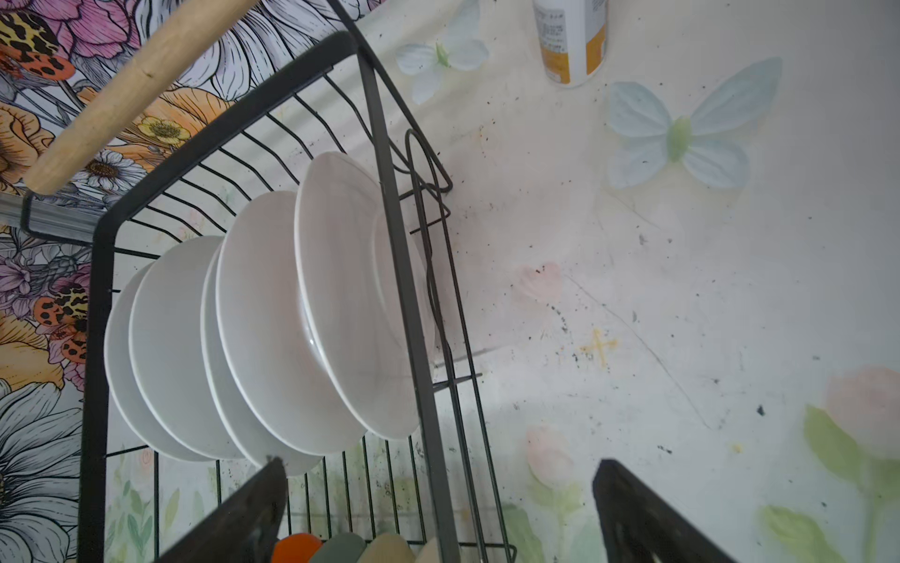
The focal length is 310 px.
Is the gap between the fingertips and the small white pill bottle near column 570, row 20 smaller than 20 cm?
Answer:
no
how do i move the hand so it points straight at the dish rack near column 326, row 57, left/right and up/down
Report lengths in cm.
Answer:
6.5 cm to the left and 12.3 cm up, roughly.
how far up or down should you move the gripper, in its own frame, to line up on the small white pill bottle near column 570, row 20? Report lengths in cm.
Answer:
For the arm to point straight at the small white pill bottle near column 570, row 20, its up/down shift in the gripper's own frame is 14.9 cm up.
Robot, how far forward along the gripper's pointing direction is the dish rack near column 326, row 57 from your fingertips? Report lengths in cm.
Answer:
16.6 cm or so.
